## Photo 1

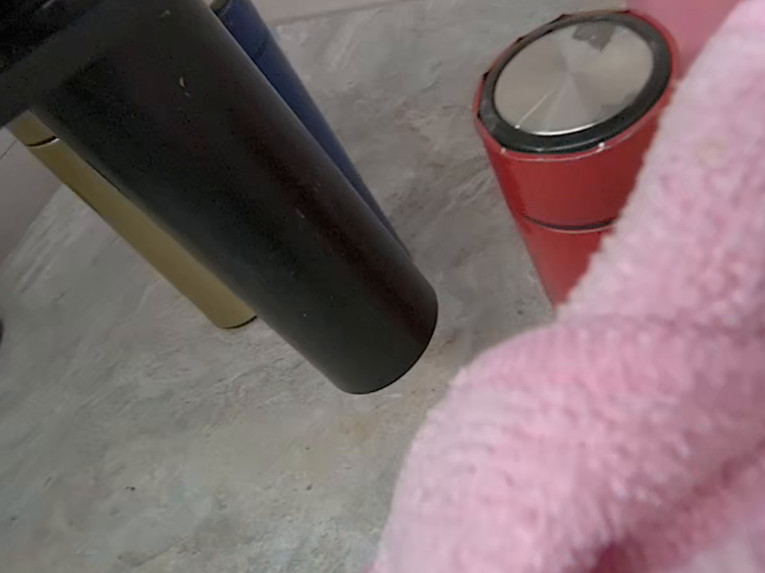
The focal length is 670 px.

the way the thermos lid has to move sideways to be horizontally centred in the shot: left.
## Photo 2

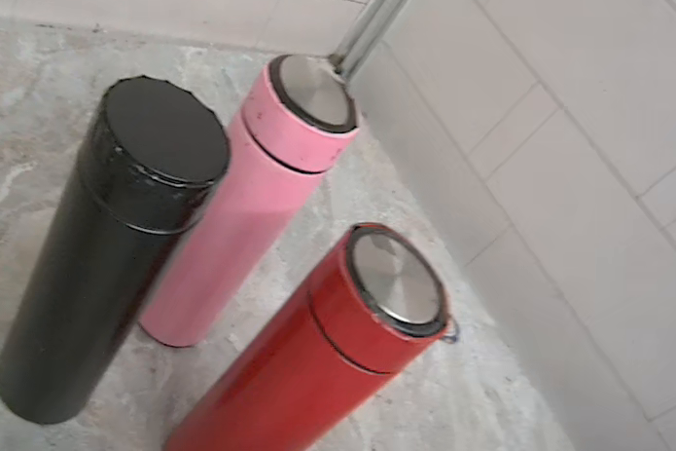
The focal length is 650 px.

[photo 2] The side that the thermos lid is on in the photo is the left.
